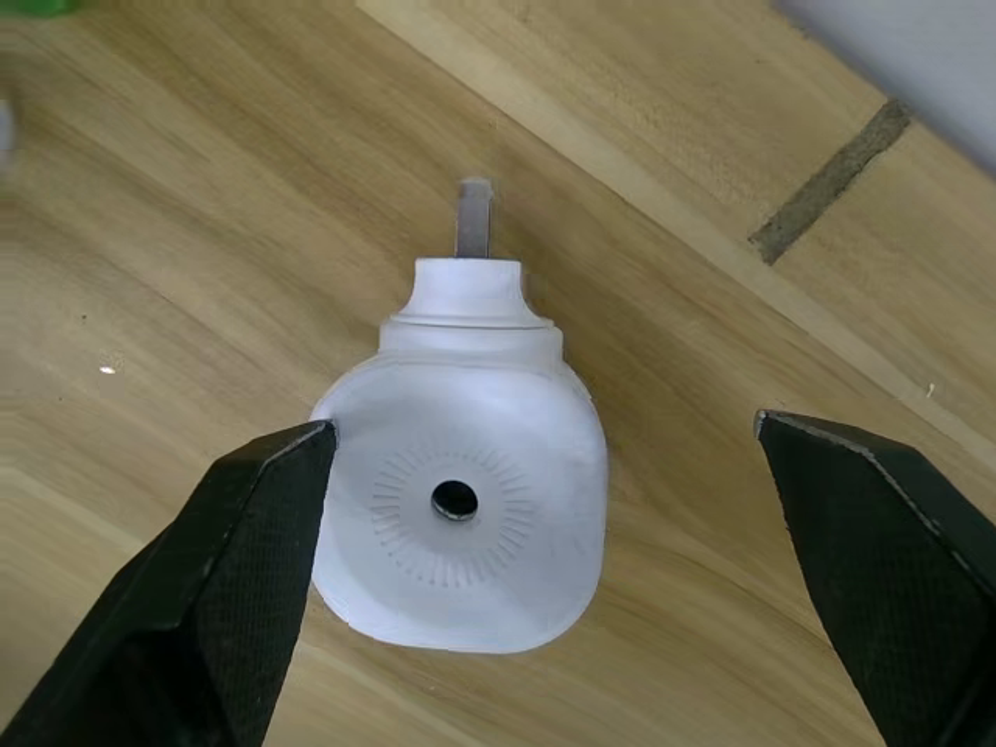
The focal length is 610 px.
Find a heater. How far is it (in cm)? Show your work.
Pixel: (464, 506)
Opposite edges: (315, 416), (596, 416)
Size in pixels = 596 − 315 = 281 px
Actual size ≈ 4.7 cm
Distance from the camera = focal length × actual size / size in pixels = 610 × 4.7 / 281 = 10.2 cm
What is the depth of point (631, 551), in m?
0.15
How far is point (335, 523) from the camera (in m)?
0.10
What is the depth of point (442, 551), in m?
0.10
